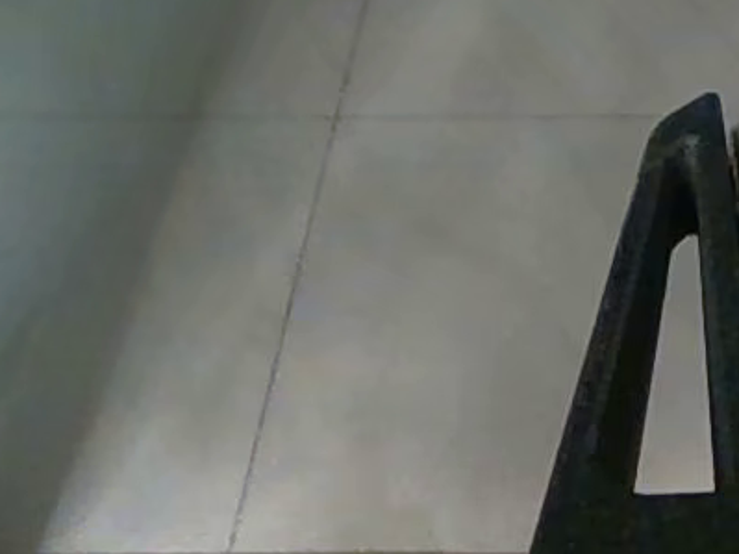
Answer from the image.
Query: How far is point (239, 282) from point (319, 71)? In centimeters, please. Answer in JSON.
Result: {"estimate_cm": 31.4}
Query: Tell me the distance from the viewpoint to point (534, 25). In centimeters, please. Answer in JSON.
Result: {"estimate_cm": 147.4}
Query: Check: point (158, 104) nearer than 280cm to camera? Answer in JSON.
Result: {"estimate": true}
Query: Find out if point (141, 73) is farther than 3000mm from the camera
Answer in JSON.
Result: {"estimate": false}
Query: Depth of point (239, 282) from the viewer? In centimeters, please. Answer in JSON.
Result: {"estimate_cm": 133.3}
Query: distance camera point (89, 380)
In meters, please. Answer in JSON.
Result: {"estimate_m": 1.302}
